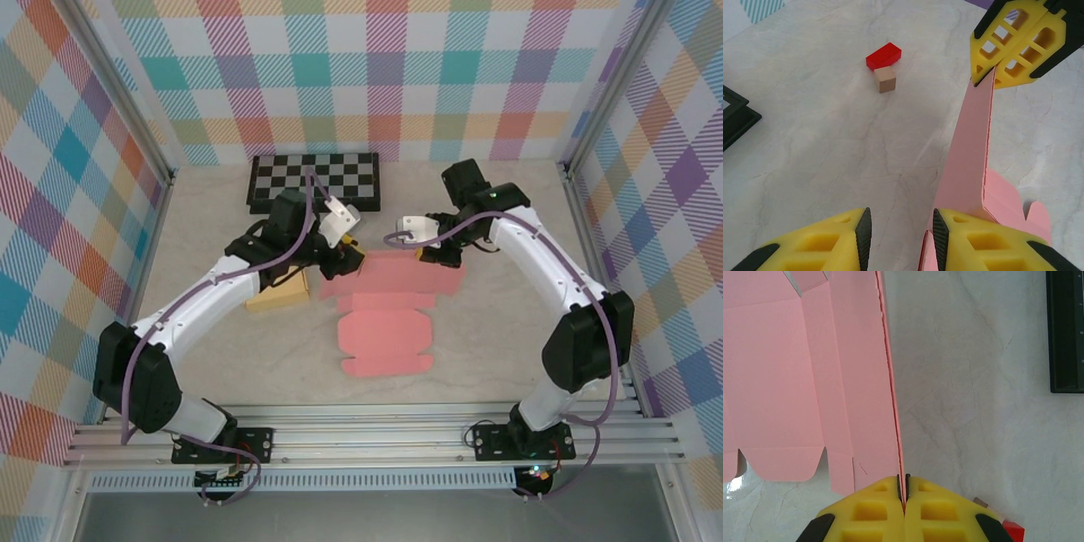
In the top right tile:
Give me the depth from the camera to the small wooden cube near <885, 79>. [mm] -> 370 mm.
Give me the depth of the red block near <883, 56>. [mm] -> 404 mm.
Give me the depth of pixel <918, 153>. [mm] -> 342 mm.
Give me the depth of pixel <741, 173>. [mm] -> 306 mm.
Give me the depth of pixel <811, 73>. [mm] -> 401 mm.
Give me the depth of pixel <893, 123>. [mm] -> 364 mm.
